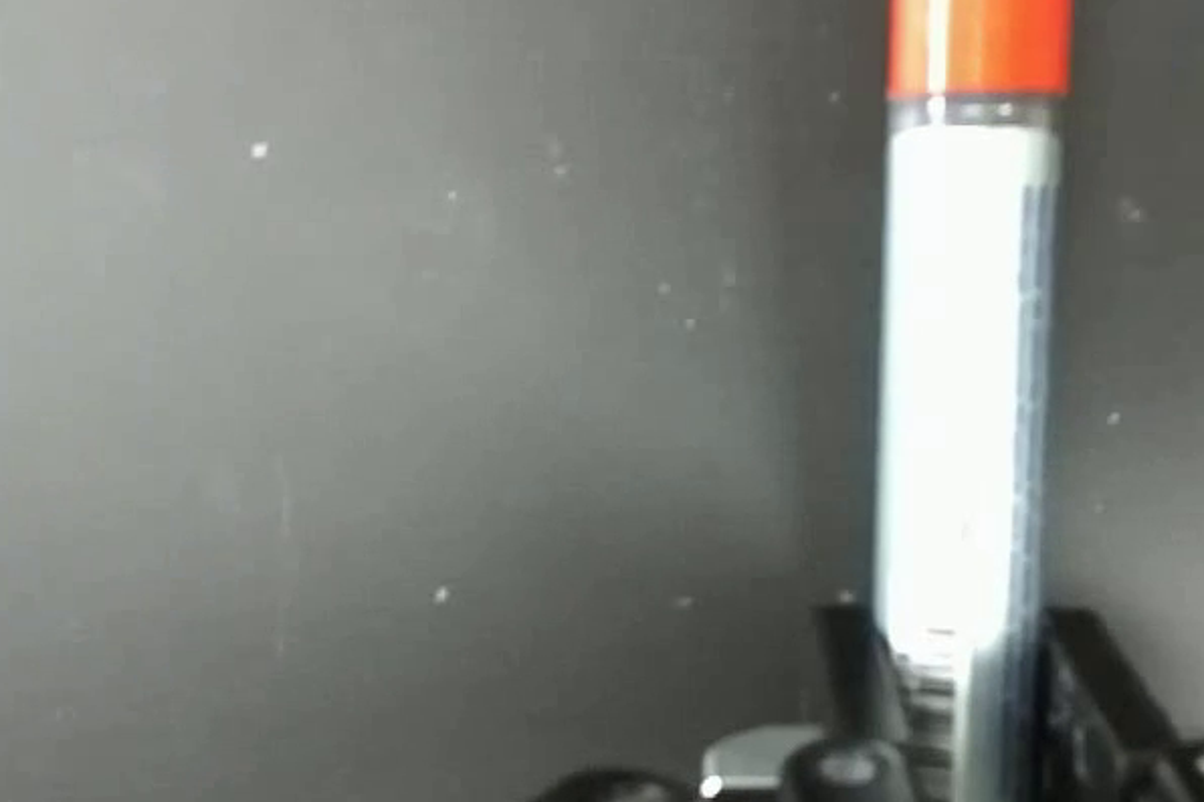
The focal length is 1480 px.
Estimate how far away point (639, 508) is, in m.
0.181
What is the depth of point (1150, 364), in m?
0.181
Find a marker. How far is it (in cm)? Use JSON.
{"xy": [942, 370], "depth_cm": 15.4}
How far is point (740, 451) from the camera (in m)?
0.181
